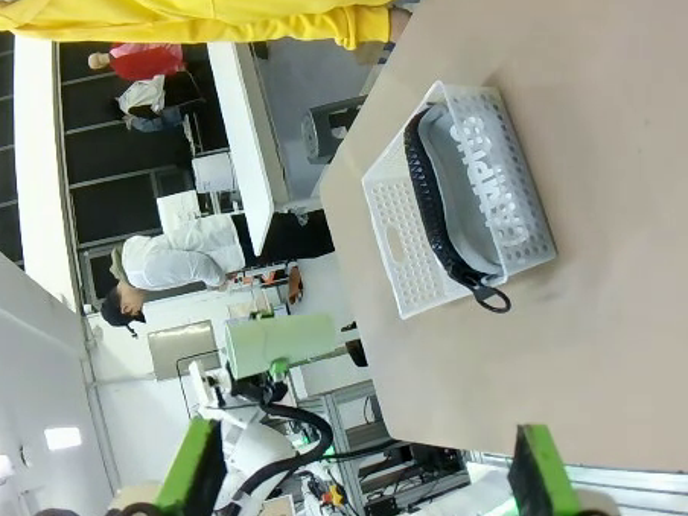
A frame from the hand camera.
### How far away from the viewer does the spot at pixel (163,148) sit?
4.59 m

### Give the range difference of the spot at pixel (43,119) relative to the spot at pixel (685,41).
3.89 m

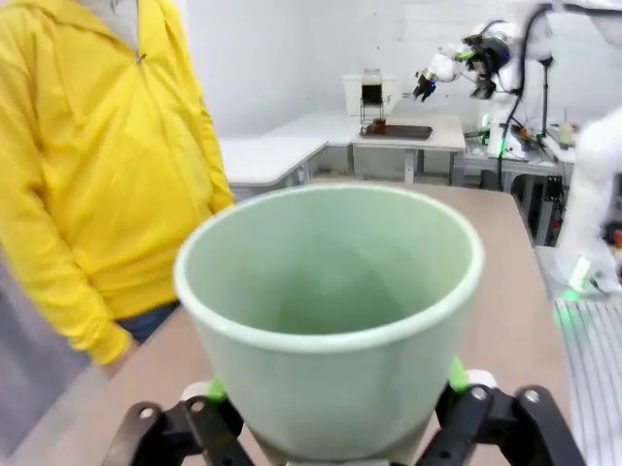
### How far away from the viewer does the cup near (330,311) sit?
0.15 m

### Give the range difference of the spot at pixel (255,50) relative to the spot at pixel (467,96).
-0.51 m

